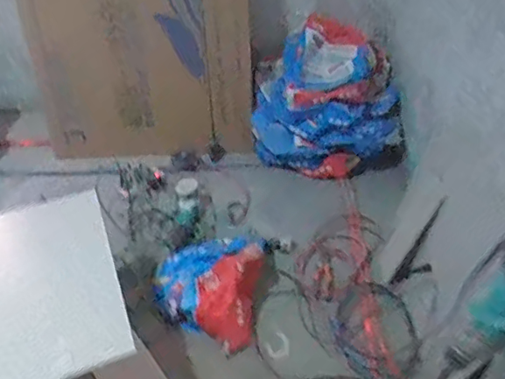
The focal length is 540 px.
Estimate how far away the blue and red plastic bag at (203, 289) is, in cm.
139.3
